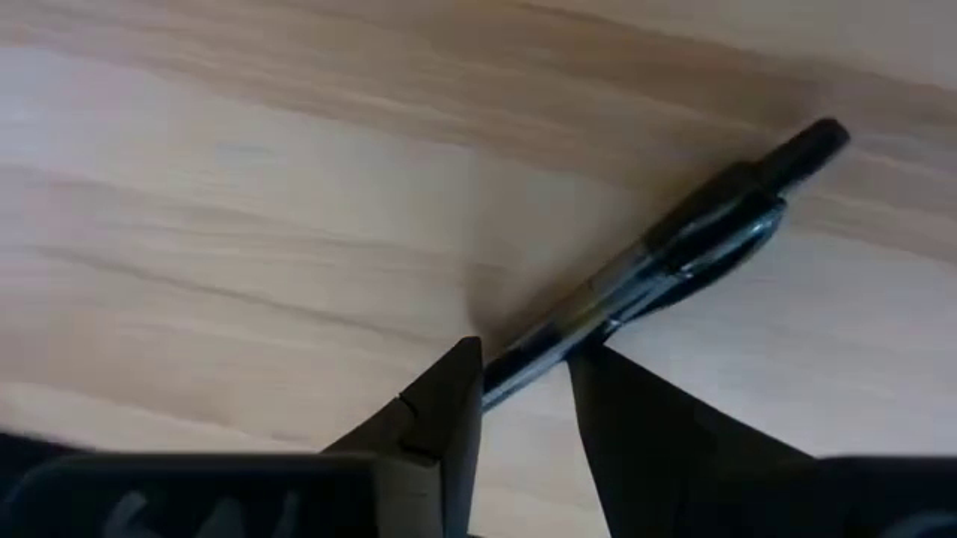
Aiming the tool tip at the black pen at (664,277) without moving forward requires 2.5cm right and 2.2cm up.
